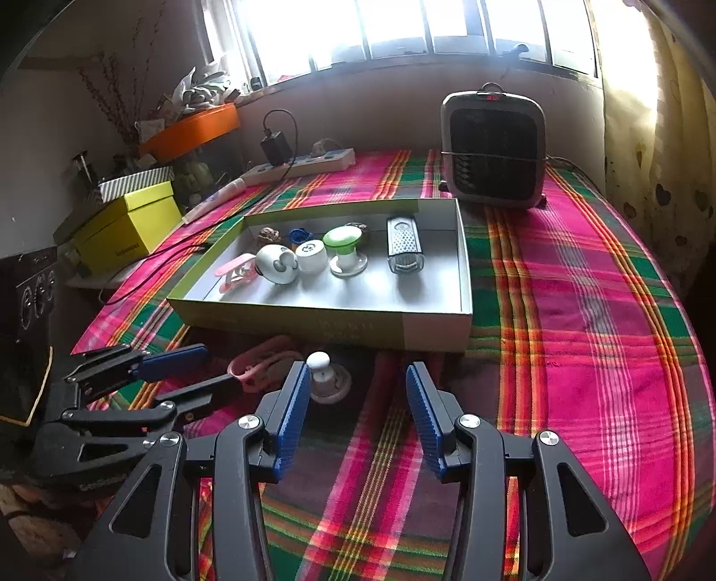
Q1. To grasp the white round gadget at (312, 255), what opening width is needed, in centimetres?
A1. Roughly 2.6 centimetres

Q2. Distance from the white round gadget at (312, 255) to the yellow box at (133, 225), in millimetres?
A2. Roughly 405 millimetres

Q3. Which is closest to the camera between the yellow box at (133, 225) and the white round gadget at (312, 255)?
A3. The white round gadget

